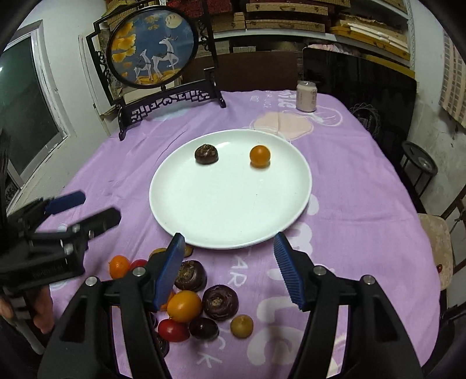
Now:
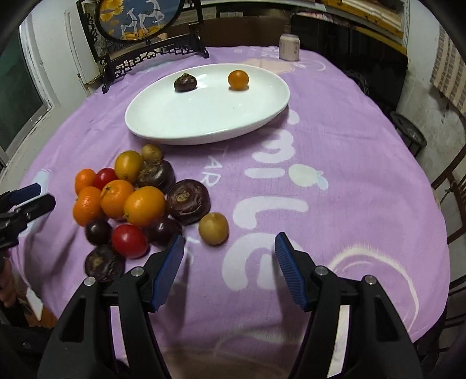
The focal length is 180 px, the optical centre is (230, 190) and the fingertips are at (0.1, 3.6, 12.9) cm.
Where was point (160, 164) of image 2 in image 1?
[193, 268]
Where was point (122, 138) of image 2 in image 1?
[147, 218]
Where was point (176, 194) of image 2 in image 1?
[211, 298]
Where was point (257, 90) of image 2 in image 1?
[279, 171]
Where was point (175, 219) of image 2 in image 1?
[210, 317]
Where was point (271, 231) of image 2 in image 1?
[287, 325]
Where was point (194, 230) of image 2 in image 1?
[225, 323]
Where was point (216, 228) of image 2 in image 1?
[244, 329]
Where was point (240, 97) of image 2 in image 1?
[262, 179]
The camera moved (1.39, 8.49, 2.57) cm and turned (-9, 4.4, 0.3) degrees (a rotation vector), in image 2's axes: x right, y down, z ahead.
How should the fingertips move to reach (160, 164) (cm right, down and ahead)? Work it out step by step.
In image 1: (193, 268)
Lens distortion: too large to triangulate
Estimated depth ≈ 16.9 cm
Right of the camera ≈ -7.1 cm
Down from the camera ≈ -2.6 cm
Offset = (right, down, depth) − fingertips = (-7.1, -2.6, 16.9) − (0.1, 3.6, 12.9) = (-7.2, -6.2, 4.0) cm
Between the fingers? no
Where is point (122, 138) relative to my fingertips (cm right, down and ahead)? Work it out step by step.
In image 1: (147, 218)
Lens distortion: too large to triangulate
Estimated depth ≈ 23.7 cm
Right of the camera ≈ -17.0 cm
Down from the camera ≈ -8.3 cm
Offset = (right, down, depth) − fingertips = (-17.0, -8.3, 23.7) − (0.1, 3.6, 12.9) = (-17.1, -11.9, 10.8) cm
Between the fingers? no
